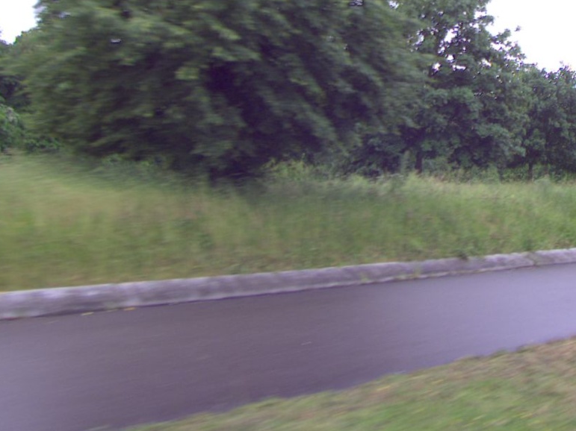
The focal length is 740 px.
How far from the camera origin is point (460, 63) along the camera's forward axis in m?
26.2

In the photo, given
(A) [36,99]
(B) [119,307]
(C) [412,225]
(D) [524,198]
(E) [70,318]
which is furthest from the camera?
(D) [524,198]

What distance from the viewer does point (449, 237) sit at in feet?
38.1

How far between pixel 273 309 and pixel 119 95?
507 centimetres

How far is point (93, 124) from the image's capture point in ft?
37.7

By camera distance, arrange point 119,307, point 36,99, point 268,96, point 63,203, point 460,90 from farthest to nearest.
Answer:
point 460,90
point 36,99
point 268,96
point 63,203
point 119,307

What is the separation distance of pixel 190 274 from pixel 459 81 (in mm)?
20555

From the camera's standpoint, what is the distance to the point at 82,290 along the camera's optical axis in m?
7.86

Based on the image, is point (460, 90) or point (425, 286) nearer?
point (425, 286)

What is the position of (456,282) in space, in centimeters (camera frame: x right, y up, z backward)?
(234, -89, -1010)

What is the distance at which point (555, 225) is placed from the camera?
45.3ft

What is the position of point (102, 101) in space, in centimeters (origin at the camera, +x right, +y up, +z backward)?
(-261, 157, -1088)

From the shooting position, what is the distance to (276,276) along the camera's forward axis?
921 centimetres

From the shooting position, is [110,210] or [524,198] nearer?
[110,210]

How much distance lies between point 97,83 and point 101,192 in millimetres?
1592

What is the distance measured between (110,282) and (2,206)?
57.9 inches

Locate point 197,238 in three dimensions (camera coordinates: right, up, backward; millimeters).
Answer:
(-1104, -275, -9381)

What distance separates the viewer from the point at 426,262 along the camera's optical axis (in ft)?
35.5

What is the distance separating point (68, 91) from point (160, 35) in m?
3.19

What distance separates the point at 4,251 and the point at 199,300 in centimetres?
202

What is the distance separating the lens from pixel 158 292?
8.18m

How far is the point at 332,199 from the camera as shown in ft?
41.6

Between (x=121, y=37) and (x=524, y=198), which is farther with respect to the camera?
(x=524, y=198)
